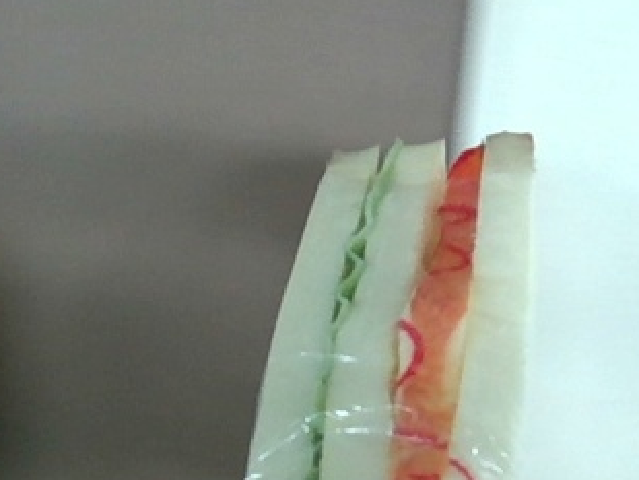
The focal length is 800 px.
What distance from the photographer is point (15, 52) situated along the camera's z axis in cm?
33.7

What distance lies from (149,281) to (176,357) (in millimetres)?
34

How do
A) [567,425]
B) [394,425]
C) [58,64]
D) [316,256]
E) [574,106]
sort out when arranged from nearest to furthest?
[394,425]
[316,256]
[574,106]
[567,425]
[58,64]

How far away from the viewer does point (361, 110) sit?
0.31m

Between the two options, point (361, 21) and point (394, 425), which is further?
point (361, 21)

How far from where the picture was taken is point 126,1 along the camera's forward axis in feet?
1.06

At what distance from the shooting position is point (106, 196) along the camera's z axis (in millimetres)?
341

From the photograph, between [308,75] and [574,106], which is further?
[308,75]

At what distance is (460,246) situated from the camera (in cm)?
15.4

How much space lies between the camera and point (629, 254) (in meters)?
0.29

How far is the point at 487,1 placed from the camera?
28.8 cm

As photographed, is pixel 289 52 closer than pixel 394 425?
No

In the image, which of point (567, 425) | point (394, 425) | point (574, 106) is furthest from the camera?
point (567, 425)

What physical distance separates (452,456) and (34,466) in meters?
0.30

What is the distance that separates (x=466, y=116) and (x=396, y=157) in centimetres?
12.6

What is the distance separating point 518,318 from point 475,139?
0.17 metres

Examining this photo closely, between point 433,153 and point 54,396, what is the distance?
251 mm

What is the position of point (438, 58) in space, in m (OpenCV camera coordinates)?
(0.044, -0.065, 0.297)

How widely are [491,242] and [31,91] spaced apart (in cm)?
24.0

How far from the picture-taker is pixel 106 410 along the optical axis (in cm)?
36.2

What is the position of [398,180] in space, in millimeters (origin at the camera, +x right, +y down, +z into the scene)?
(17, -13, 173)

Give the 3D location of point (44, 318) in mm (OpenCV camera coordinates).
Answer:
(-116, 35, 359)

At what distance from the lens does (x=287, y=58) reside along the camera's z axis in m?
0.31
